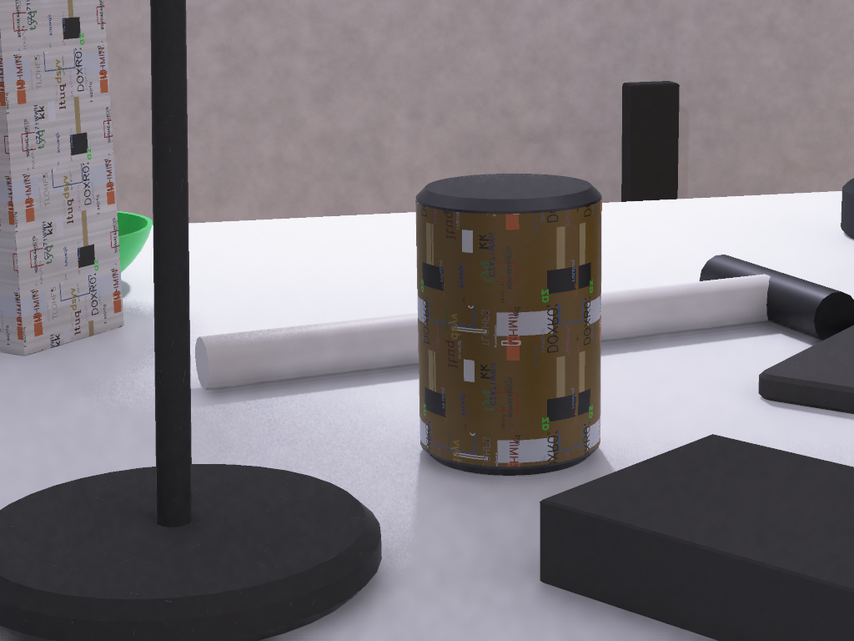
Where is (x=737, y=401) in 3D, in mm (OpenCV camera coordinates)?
(140, 37, 768)

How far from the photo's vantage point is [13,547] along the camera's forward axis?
1.819 feet

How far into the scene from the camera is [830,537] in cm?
51.8

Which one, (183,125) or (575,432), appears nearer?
(183,125)

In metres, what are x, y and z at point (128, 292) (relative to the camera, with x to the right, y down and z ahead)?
(-0.178, -0.017, 1.017)

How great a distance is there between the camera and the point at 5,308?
87.1cm

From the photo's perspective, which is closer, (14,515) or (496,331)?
(14,515)

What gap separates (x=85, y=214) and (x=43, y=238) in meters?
0.03

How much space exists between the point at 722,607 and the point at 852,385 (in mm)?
261

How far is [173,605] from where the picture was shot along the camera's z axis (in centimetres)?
50.9

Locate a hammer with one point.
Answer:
(620,320)

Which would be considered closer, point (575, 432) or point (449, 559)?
point (449, 559)

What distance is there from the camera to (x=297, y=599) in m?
0.52

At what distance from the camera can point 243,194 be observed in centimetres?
403.6

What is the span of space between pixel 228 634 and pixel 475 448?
0.593 feet

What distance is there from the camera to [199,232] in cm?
120.9

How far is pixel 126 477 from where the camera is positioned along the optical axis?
0.62 metres

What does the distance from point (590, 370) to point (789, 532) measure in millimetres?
166
